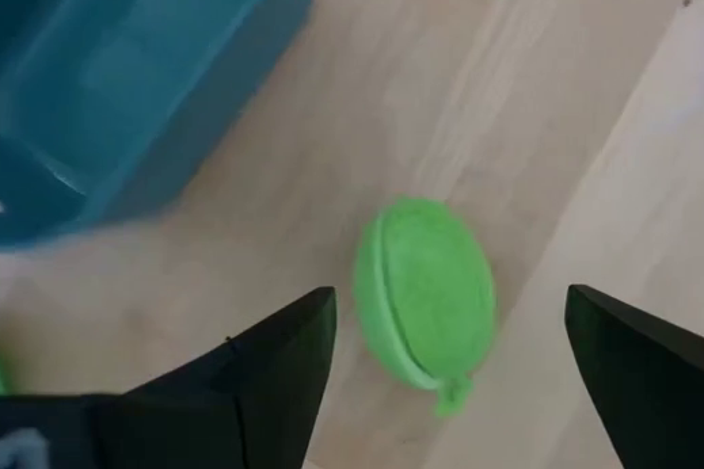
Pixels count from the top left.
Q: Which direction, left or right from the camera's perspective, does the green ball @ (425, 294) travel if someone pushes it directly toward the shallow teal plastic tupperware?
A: Left.
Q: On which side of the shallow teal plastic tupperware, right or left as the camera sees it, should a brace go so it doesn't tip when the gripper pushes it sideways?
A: Left.
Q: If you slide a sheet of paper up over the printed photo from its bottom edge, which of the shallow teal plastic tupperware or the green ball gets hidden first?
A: The green ball.
